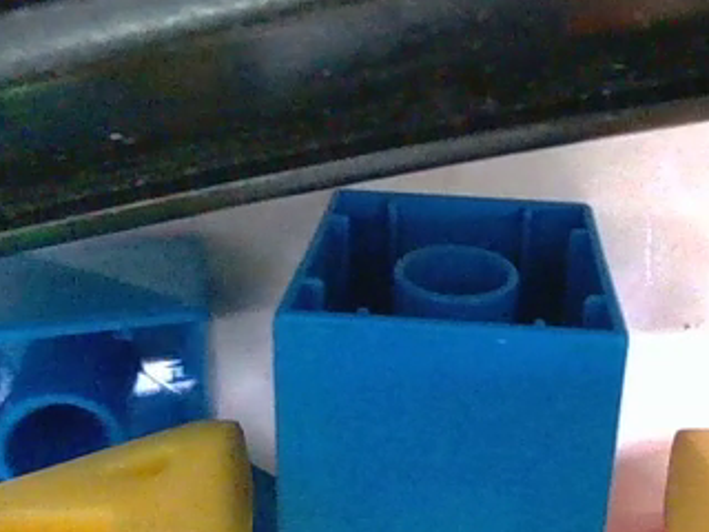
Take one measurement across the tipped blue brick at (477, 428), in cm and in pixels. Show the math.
Physical span: about 3.1 cm
Opposite edges: (275, 417), (613, 436)
Span in the image = sqrt((613 - 275)^2 + (436 - 417)^2) = 339 px
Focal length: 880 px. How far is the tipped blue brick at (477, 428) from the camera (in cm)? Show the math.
Distance = focal length * physical span / span in the image = 880 * 3.1 / 339 = 8.0 cm
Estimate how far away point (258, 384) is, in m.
0.12
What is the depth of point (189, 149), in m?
0.07
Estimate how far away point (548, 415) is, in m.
0.08
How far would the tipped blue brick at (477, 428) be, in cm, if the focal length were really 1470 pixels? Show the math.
Distance = focal length * physical span / span in the image = 1470 * 3.1 / 339 = 13.4 cm
